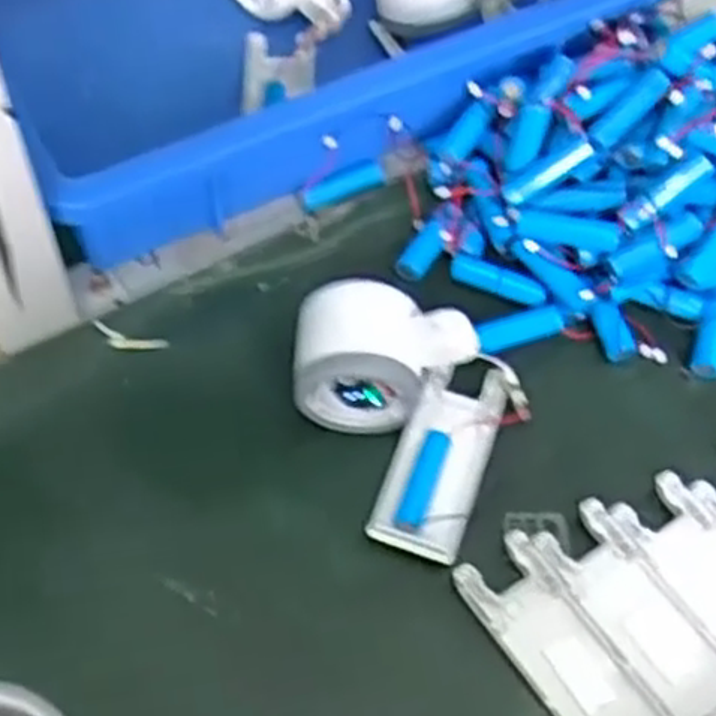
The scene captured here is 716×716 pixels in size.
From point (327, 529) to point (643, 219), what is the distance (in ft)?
0.718

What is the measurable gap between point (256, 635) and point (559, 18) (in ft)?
1.210

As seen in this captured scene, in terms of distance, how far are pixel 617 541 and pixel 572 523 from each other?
0.021 metres

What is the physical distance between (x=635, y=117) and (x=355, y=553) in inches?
10.51

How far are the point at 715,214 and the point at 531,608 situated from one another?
0.224 meters

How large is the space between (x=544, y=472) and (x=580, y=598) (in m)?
0.063

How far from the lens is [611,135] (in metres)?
0.530

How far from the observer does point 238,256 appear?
21.25 inches

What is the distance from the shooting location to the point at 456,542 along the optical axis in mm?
460

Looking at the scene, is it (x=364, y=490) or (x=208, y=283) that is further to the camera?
(x=208, y=283)

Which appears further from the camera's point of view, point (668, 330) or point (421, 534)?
point (668, 330)

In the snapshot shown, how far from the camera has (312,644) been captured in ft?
1.390

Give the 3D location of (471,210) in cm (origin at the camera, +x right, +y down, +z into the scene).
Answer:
(6.0, -7.9, 54.8)

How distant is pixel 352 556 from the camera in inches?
17.83

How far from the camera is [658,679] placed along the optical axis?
432 mm

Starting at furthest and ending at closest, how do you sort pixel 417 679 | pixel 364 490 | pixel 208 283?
pixel 208 283, pixel 364 490, pixel 417 679

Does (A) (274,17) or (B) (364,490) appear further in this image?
(A) (274,17)

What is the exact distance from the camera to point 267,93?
1.947 feet

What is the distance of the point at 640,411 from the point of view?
51.2cm

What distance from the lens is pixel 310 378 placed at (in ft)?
1.536

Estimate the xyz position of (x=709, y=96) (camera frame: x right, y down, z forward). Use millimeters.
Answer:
(181, -135, 538)

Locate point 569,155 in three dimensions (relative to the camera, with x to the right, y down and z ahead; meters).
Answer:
(0.108, -0.103, 0.526)

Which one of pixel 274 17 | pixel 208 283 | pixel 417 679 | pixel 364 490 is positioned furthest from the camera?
pixel 274 17
